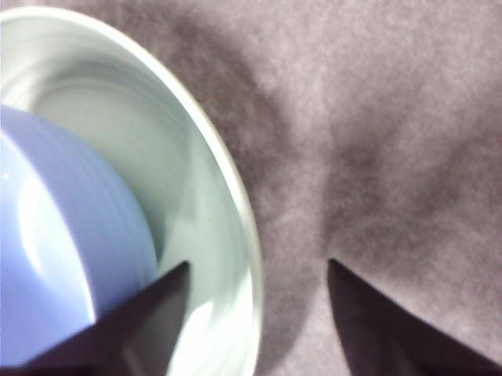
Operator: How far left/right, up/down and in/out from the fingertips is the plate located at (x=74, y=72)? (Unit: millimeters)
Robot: 80 mm to the left; 63 mm up; 56 mm forward
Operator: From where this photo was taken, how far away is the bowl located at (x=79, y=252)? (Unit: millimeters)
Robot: 91 mm
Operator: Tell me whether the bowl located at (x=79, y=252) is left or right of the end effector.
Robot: Left
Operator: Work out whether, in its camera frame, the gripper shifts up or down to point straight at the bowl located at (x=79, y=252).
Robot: Up
